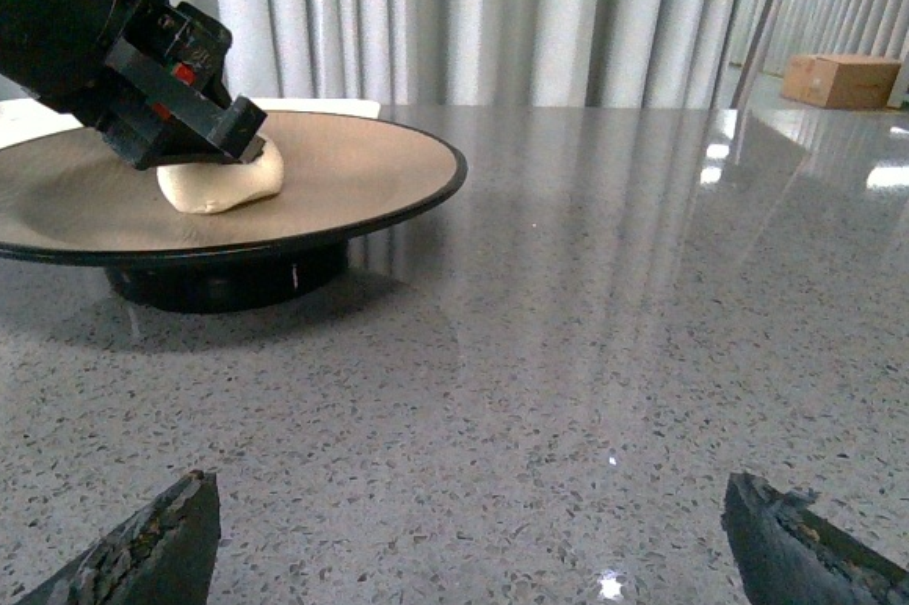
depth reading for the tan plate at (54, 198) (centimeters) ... 28
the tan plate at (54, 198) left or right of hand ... left
